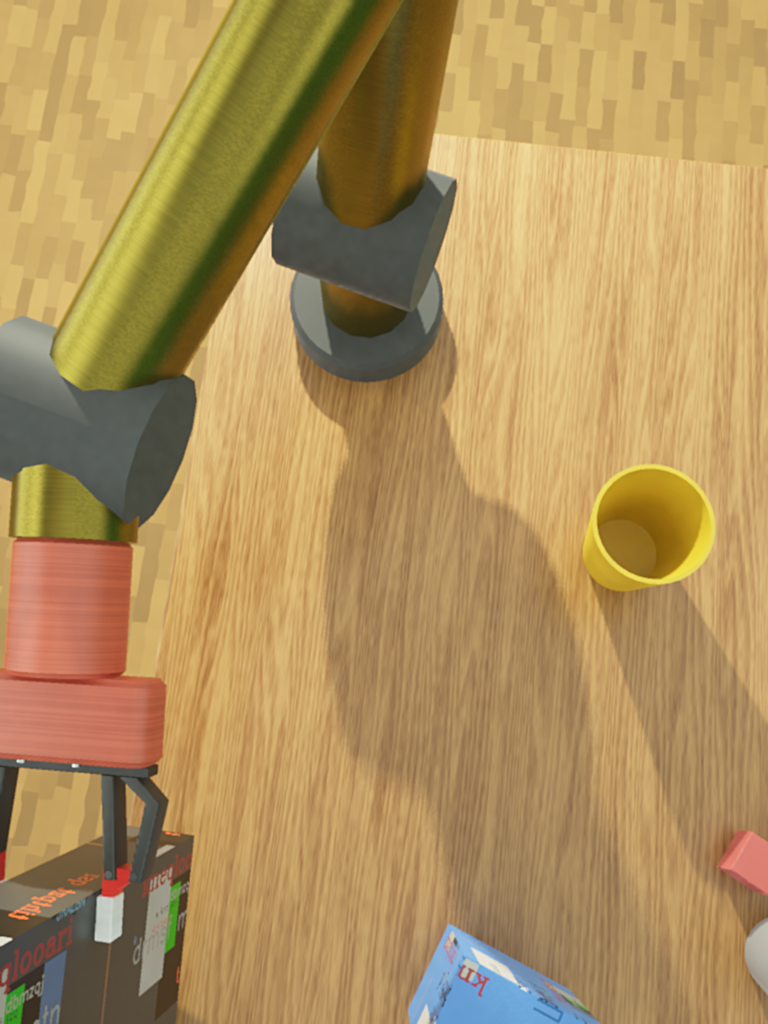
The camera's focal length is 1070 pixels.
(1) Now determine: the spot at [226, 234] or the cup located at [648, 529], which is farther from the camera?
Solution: The cup located at [648, 529]
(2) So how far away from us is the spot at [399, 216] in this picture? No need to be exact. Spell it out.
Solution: Seven hundred nine millimetres
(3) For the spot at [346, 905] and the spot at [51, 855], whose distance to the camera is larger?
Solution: The spot at [51, 855]
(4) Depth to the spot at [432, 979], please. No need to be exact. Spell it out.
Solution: Seven hundred twenty-eight millimetres
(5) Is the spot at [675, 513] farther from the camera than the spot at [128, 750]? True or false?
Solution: True
